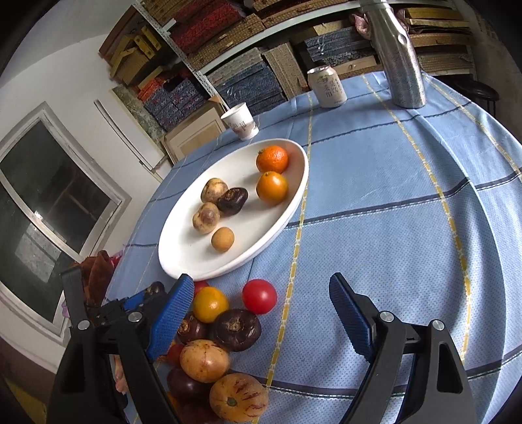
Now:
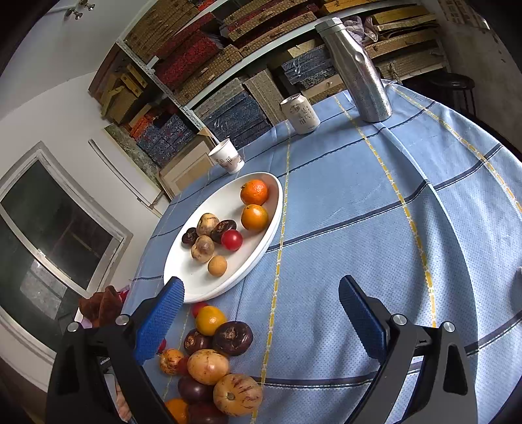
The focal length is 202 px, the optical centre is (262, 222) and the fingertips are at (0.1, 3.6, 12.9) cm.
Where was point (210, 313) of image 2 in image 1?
[211, 297]
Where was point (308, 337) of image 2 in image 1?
[329, 337]
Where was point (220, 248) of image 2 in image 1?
[227, 218]
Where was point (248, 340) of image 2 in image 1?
[255, 334]
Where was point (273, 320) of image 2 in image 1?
[287, 312]
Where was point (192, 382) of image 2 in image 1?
[184, 377]
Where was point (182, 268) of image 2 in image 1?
[181, 237]
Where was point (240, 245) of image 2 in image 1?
[252, 217]
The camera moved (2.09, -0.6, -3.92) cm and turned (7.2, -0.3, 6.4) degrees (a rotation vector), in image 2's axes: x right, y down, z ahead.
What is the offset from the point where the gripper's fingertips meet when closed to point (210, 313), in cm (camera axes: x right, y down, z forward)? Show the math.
Match in image 1: (211, 297)
Lens distortion: too large to triangulate
Depth by eye ≈ 20.7 cm
Right of the camera ≈ -5.9 cm
Down from the camera ≈ 10.4 cm
From the fingertips = (right, down, depth) − fingertips = (-5.9, 10.4, 20.7) − (0.1, 3.6, 12.9) = (-6.0, 6.8, 7.8) cm
Would closing now pinch that exact spot? no
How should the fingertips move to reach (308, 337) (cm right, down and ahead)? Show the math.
Match in image 1: (329, 337)
Lens distortion: too large to triangulate
Depth by eye ≈ 15.7 cm
Right of the camera ≈ 4.1 cm
Down from the camera ≈ 10.4 cm
From the fingertips = (right, down, depth) − fingertips = (4.1, 10.4, 15.7) − (0.1, 3.6, 12.9) = (4.0, 6.8, 2.8) cm
Would closing now pinch that exact spot? no
